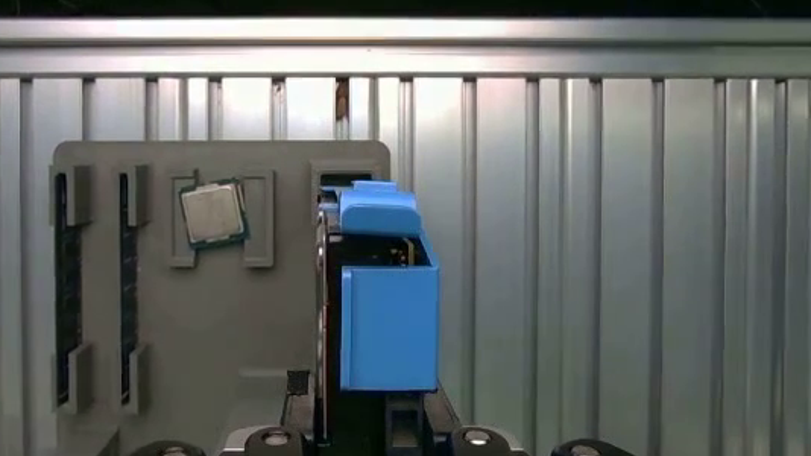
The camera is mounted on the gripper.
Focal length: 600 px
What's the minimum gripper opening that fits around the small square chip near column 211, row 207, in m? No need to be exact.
0.04
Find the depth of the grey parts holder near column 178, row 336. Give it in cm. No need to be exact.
37
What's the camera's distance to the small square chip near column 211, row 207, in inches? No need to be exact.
14
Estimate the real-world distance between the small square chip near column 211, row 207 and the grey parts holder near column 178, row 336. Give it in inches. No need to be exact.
3
